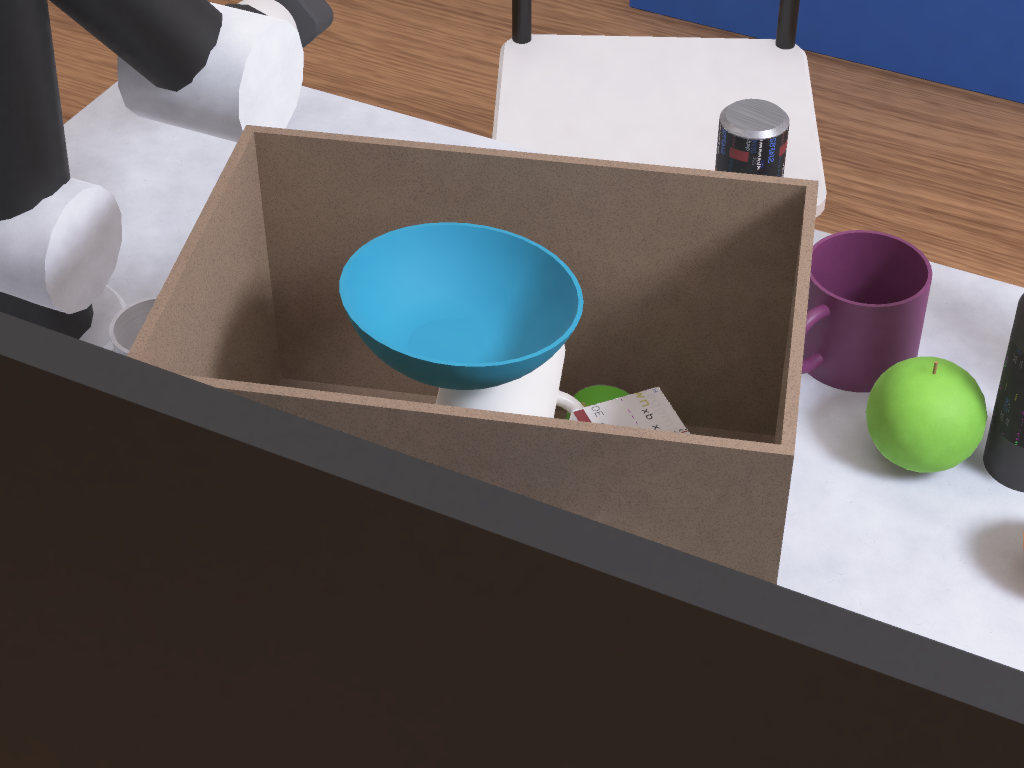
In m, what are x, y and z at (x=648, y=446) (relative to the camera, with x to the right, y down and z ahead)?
(0.074, 0.034, 1.001)

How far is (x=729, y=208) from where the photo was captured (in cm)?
119.7

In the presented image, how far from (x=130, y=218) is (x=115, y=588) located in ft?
2.715

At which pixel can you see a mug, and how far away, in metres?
(863, 330), 1.319 metres

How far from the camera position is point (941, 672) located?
56.4 centimetres

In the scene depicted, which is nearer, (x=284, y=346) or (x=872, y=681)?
(x=872, y=681)

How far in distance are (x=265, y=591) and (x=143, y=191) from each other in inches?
36.18

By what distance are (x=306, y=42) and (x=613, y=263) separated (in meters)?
0.372

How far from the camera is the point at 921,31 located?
3381 mm

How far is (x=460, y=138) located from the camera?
161.1 cm

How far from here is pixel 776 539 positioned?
1.030 metres

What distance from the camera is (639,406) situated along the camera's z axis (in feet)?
3.950

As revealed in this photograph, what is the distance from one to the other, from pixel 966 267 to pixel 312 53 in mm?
1310

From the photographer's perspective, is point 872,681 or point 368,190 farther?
point 368,190

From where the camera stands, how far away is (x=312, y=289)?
1.304m

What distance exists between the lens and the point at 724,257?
1.223m

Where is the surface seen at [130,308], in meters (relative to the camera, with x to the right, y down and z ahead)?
(-0.271, -0.054, 1.307)

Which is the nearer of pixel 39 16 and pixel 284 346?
pixel 39 16
